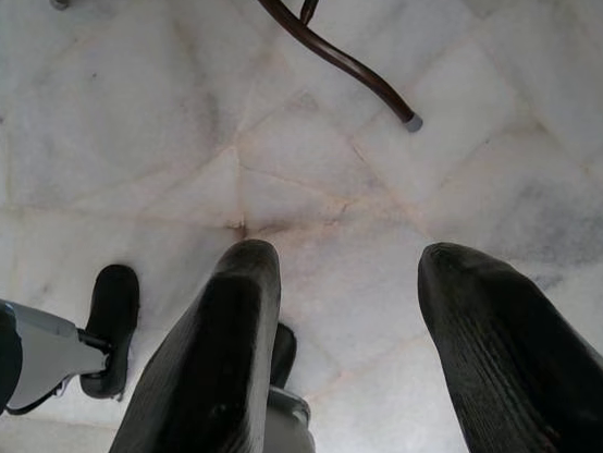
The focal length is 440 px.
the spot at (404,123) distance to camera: 26 inches
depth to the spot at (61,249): 26 inches
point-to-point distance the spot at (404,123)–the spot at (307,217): 8 inches
